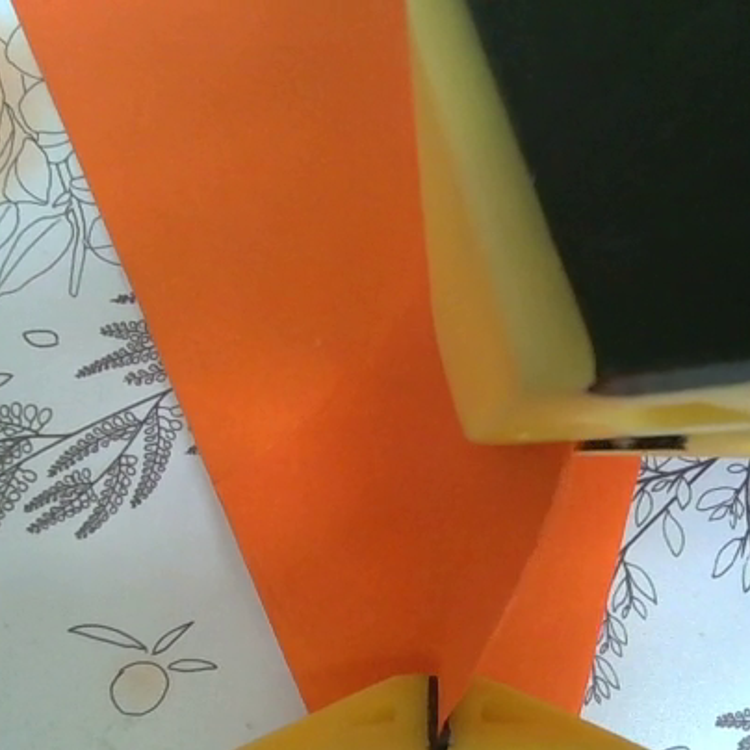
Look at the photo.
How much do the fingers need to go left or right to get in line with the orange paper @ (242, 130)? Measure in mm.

left: 34 mm

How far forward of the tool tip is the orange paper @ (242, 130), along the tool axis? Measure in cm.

6.9 cm

